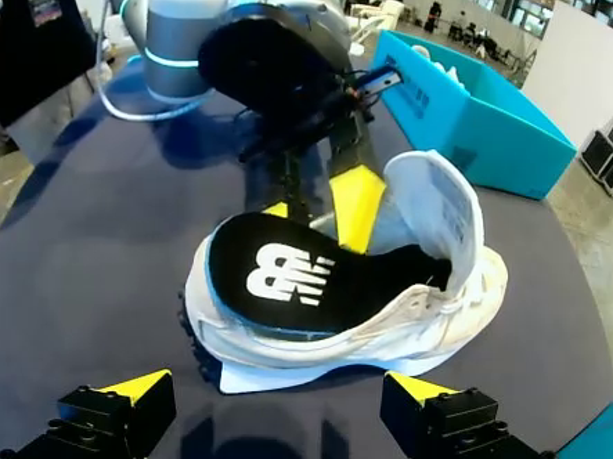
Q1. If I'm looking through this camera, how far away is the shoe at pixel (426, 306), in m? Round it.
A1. about 0.15 m

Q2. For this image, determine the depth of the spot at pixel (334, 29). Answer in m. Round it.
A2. about 0.21 m

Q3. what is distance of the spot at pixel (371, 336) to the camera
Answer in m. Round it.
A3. about 0.15 m

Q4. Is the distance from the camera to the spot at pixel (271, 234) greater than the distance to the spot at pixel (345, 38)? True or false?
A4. false

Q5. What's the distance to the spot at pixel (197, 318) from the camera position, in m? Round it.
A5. about 0.14 m

